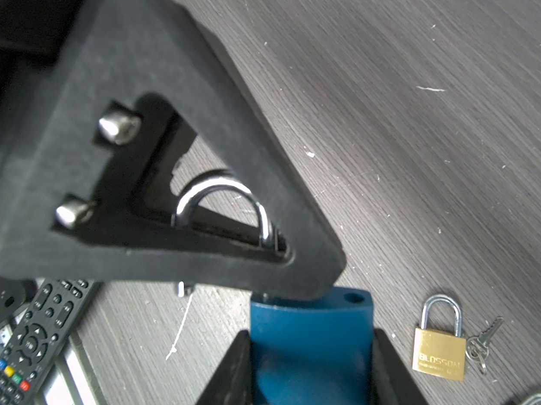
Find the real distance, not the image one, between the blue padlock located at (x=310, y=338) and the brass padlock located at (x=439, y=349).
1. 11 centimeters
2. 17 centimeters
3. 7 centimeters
2
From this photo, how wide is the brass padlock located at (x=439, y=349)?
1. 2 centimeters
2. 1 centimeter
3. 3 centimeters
3
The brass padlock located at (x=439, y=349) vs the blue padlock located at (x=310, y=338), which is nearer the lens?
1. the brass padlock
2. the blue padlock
2
